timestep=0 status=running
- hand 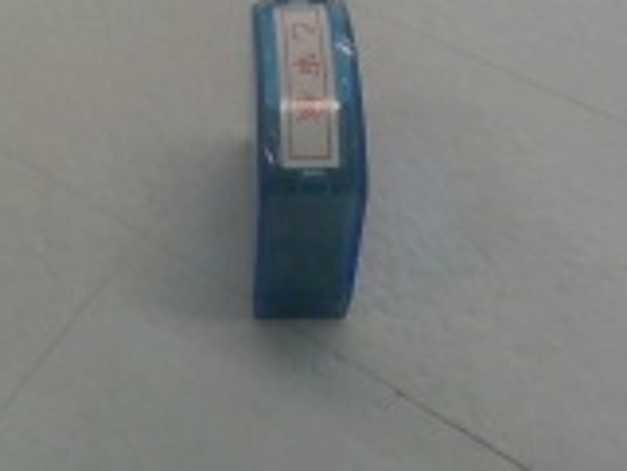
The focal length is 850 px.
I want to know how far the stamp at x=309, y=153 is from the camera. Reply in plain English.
As far as I can tell, the stamp at x=309, y=153 is 15.0 cm from the camera.

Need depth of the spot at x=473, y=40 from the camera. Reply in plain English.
The range from the camera to the spot at x=473, y=40 is 23.5 cm.

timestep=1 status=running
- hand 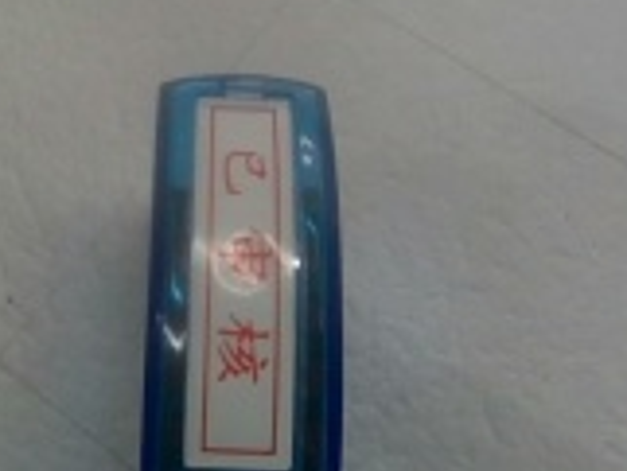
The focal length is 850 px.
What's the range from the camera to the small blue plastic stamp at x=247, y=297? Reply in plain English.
The camera's distance to the small blue plastic stamp at x=247, y=297 comes out to 8.3 cm.

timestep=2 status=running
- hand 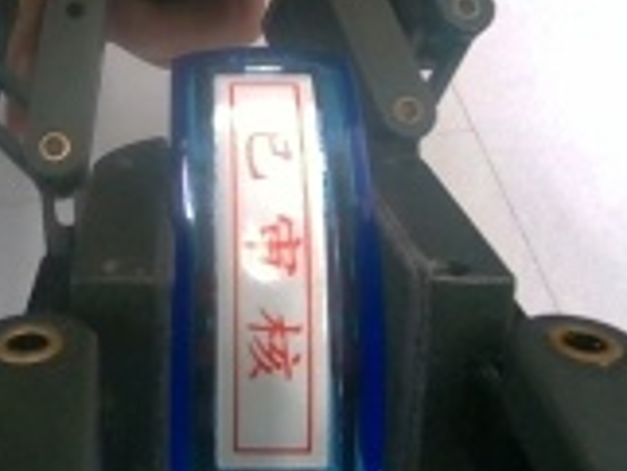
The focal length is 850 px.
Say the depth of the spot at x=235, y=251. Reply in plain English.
From the lens, the spot at x=235, y=251 is about 8.4 cm away.

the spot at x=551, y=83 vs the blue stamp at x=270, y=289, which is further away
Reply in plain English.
Of the spot at x=551, y=83 and the blue stamp at x=270, y=289, the one with the larger depth is the spot at x=551, y=83.

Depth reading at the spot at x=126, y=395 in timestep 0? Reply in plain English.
The z-distance from the camera to the spot at x=126, y=395 in timestep 0 is 18.5 cm.

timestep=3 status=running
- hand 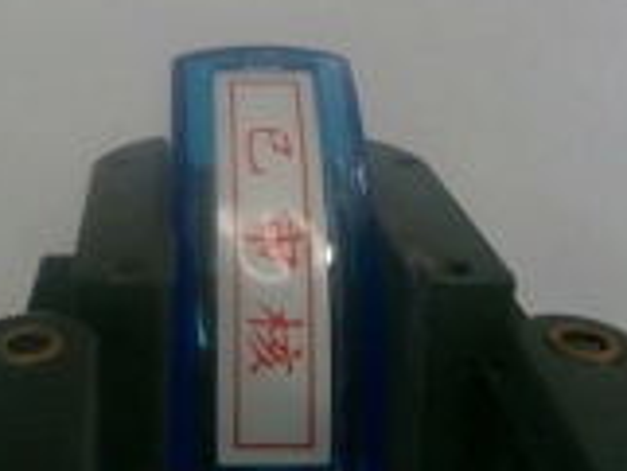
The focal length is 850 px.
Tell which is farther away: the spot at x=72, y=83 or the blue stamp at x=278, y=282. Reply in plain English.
Of the spot at x=72, y=83 and the blue stamp at x=278, y=282, the one sitting further away is the spot at x=72, y=83.

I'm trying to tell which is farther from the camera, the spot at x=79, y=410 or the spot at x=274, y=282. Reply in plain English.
Of the spot at x=79, y=410 and the spot at x=274, y=282, the camera is farther from the spot at x=274, y=282.

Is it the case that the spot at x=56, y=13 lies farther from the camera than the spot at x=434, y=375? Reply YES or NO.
YES

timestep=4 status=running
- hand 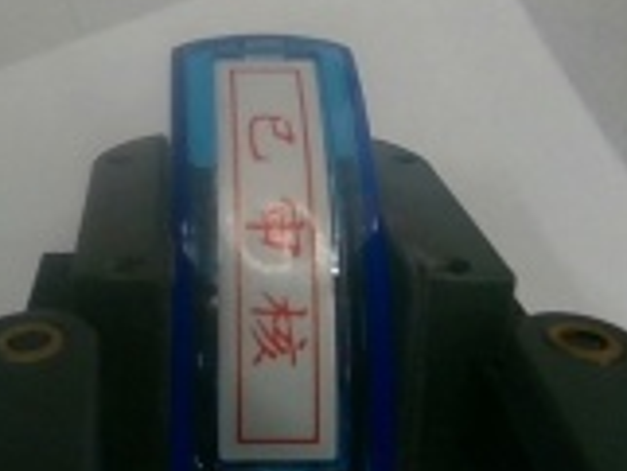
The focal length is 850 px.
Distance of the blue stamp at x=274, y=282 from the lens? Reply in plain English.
The camera is separated from the blue stamp at x=274, y=282 by 7.5 cm.

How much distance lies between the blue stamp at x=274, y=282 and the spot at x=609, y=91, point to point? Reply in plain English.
As the crow flies, the blue stamp at x=274, y=282 to the spot at x=609, y=91 is 8.9 cm.

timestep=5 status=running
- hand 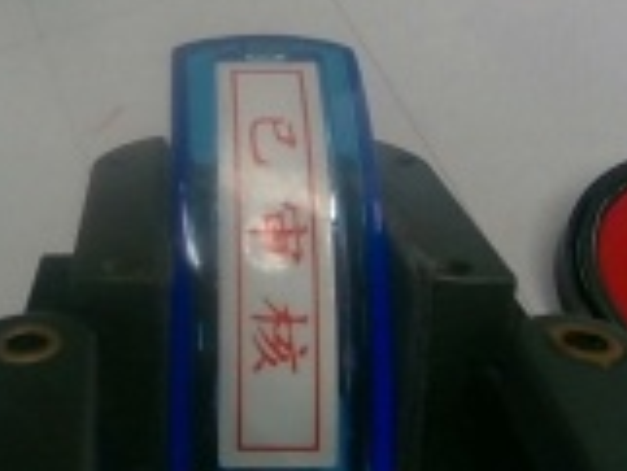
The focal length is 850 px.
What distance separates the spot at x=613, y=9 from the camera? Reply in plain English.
From where the picture was taken, the spot at x=613, y=9 is about 27.2 cm away.

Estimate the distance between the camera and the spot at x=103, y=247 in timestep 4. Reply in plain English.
The spot at x=103, y=247 in timestep 4 sits 7.7 cm from the camera.

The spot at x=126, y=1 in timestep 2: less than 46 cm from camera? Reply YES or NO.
YES

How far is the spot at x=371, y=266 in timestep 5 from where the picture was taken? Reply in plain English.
The camera's distance to the spot at x=371, y=266 in timestep 5 comes out to 8.3 cm.

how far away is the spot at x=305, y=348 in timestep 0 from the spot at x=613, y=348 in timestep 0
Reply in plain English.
Taking depth into account, the spot at x=613, y=348 in timestep 0 and the spot at x=305, y=348 in timestep 0 are 6.6 cm apart.

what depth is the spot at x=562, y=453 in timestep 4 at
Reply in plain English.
The spot at x=562, y=453 in timestep 4 is at a depth of 6.3 cm.

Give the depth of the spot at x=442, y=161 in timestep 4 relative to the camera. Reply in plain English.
The range from the camera to the spot at x=442, y=161 in timestep 4 is 13.9 cm.

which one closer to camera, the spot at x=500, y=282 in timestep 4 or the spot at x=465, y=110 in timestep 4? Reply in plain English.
Of the spot at x=465, y=110 in timestep 4 and the spot at x=500, y=282 in timestep 4, the one nearer the lens is the spot at x=500, y=282 in timestep 4.

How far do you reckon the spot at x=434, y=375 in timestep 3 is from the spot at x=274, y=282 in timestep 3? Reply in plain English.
In the real scene, the spot at x=434, y=375 in timestep 3 and the spot at x=274, y=282 in timestep 3 are separated by 1.7 cm, point to point.

